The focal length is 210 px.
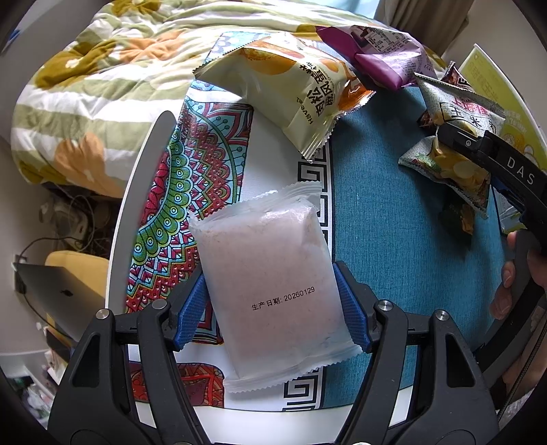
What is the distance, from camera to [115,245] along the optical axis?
8.3 cm

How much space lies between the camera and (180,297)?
78 millimetres

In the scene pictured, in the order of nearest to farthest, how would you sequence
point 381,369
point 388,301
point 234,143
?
point 381,369 < point 388,301 < point 234,143

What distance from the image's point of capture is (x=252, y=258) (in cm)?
9.6

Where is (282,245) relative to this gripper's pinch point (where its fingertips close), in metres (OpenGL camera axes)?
(0.005, 0.018, 0.033)

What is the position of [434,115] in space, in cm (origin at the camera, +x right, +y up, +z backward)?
(14.1, 8.3, -13.0)

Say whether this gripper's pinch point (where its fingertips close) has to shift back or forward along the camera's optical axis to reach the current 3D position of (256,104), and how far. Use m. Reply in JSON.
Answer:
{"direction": "forward", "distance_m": 0.023}

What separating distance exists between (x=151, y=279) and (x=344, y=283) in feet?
0.35

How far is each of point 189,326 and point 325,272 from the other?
0.07 meters

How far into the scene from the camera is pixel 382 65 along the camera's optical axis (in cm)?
14.7

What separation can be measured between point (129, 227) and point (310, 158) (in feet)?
0.38

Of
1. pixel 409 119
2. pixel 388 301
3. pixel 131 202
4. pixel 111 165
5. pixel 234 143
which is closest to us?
pixel 388 301

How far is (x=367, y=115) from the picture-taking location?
181 mm

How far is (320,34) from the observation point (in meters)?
0.17

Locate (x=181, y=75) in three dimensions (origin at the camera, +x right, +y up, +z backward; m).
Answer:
(-0.246, 0.360, -0.436)

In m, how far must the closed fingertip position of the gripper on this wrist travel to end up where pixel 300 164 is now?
0.08

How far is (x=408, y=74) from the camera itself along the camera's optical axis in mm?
140

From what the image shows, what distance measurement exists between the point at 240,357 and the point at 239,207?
0.266 ft

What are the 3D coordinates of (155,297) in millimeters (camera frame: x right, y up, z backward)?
(-71, -52, -103)

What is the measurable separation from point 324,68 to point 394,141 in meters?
0.11

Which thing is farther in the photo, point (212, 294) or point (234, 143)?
point (234, 143)

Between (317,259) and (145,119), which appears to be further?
(145,119)

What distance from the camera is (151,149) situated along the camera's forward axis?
4.29 inches

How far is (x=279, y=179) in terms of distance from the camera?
0.485 ft

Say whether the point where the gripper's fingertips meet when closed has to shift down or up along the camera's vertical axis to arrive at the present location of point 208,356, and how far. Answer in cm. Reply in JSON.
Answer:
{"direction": "down", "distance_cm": 5.7}

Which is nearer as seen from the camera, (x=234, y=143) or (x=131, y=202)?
(x=131, y=202)

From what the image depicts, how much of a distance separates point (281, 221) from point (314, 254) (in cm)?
2.3
